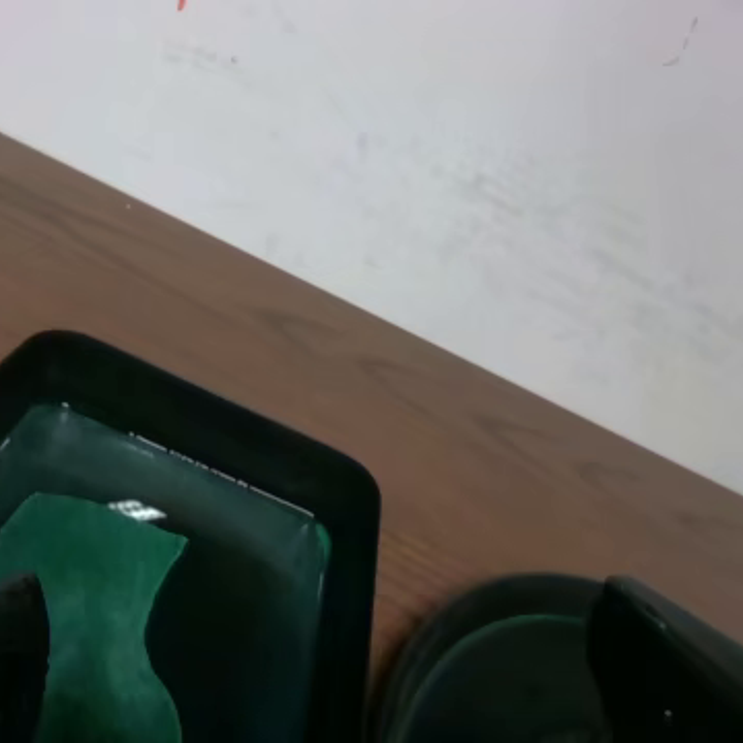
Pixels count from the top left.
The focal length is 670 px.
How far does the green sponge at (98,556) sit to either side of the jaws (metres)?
left by 0.083
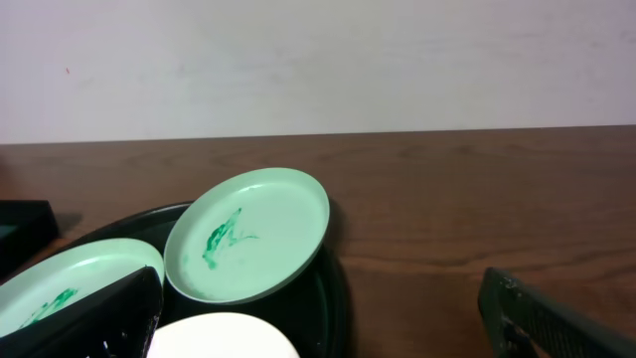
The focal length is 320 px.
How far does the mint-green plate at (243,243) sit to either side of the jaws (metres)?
left by 0.079
